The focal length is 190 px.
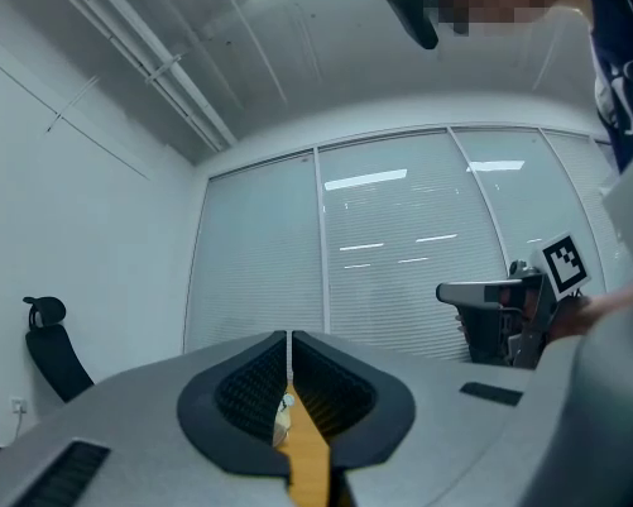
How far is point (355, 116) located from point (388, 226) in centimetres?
109.6

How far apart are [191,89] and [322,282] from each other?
6.018 ft

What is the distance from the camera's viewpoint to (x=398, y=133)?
132.6 cm

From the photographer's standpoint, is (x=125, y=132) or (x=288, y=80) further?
(x=288, y=80)

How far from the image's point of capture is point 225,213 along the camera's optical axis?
1481mm

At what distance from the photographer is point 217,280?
1309 millimetres

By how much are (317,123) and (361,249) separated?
1257 mm

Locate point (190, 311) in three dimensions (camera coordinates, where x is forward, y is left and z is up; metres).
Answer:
(1.282, 0.979, -0.480)

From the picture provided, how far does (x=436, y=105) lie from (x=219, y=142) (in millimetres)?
2178

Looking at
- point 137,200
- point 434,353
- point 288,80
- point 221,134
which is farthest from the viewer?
point 288,80

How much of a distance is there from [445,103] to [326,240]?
1745 millimetres

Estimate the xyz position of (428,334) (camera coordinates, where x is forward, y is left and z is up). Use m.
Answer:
(0.950, -0.614, -0.439)

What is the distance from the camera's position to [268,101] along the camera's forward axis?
183.3 cm

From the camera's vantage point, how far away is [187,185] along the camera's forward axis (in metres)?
1.678

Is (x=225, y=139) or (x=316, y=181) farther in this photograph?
(x=225, y=139)

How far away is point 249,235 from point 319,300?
69.8 centimetres

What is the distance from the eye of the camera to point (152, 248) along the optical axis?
4.002 feet

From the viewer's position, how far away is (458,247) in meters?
1.038

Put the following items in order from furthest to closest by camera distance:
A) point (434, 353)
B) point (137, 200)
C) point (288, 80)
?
point (288, 80), point (137, 200), point (434, 353)

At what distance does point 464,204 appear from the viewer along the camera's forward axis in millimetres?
1091

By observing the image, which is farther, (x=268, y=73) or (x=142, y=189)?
(x=268, y=73)

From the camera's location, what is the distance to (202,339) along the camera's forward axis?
1.196 m

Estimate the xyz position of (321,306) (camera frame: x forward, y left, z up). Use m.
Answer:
(1.117, -0.033, -0.314)
